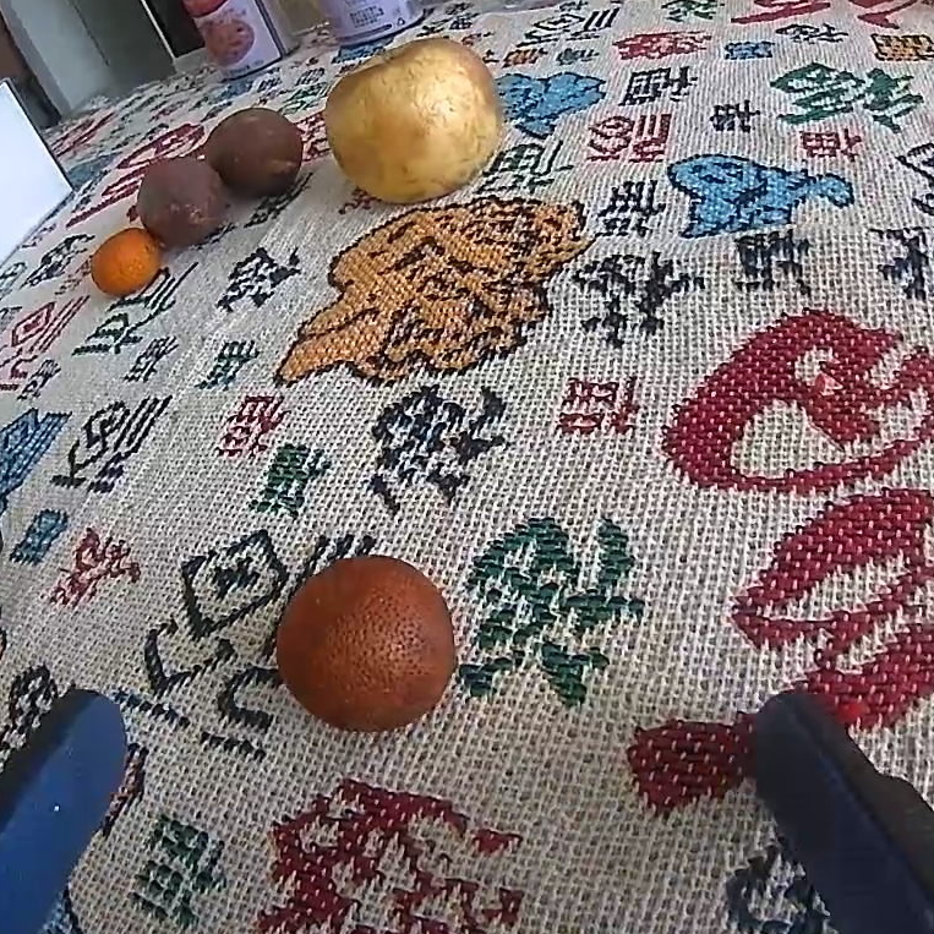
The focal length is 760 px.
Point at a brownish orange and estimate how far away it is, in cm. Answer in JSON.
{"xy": [366, 642], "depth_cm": 12.0}
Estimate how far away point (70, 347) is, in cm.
29.0
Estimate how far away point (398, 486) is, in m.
0.173
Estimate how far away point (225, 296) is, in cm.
26.1
